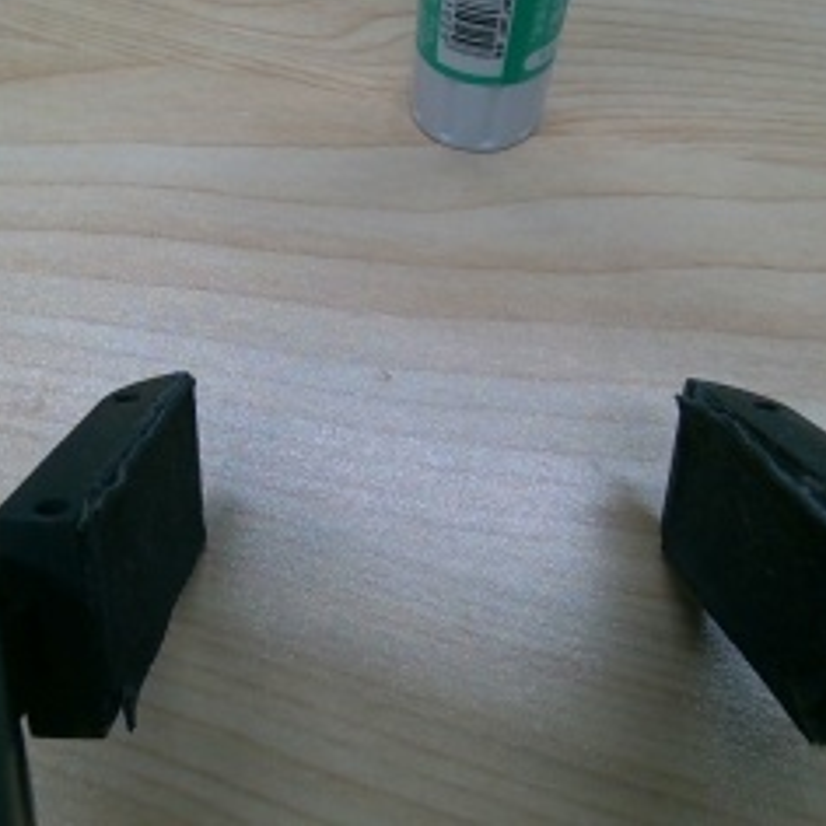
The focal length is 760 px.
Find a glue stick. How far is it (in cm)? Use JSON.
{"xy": [484, 26], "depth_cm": 11.9}
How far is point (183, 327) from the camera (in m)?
0.122
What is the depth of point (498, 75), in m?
0.126
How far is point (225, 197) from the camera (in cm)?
13.5
